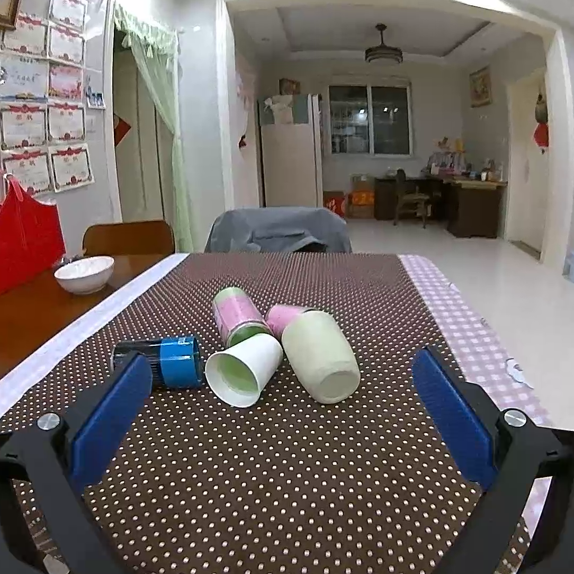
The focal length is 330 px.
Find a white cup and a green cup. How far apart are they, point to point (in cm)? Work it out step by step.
White cup: pixel (244, 369), depth ≈ 36.7 cm
Green cup: pixel (323, 356), depth ≈ 34.3 cm
Gap in the image plane ≈ 9.1 cm
Depth gap = 36.7 - 34.3 = 2.4 cm
Straight-line distance = sqrt(gap in the image plane^2 + depth gap^2) = sqrt(9.1^2 + 2.4^2) = 9.4 cm
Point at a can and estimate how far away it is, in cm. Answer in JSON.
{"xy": [236, 314], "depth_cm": 44.8}
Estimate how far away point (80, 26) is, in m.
1.072
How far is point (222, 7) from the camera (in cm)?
205.0
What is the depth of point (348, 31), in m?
3.371
